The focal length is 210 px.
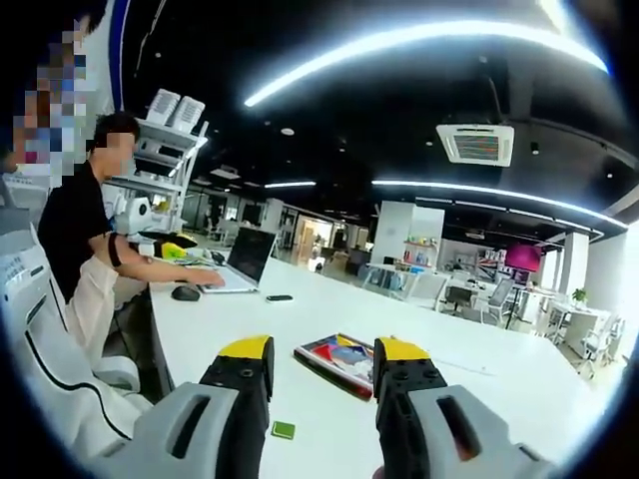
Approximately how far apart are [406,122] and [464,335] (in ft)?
8.054

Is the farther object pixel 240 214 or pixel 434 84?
pixel 240 214

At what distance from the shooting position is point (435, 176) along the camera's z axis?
3233mm

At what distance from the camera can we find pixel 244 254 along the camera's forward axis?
3.188 ft

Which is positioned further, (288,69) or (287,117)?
(287,117)

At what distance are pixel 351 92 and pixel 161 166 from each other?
3425 mm

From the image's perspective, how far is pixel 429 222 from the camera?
3705 mm

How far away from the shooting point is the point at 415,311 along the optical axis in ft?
3.147

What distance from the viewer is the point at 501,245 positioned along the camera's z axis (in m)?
3.516

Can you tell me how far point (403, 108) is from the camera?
1.955 m

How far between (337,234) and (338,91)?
3694mm

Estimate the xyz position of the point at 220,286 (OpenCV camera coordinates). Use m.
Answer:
(-0.400, 0.179, 0.742)

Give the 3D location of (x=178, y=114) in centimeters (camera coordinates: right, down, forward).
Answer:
(-154.6, -135.3, 155.4)

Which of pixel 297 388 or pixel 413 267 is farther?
pixel 413 267

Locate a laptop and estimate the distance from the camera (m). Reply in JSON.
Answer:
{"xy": [244, 259], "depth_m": 0.957}

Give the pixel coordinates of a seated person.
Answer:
[85,235]

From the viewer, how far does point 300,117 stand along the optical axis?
2.625 meters

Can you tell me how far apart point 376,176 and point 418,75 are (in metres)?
2.648

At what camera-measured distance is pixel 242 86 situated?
2.025 metres
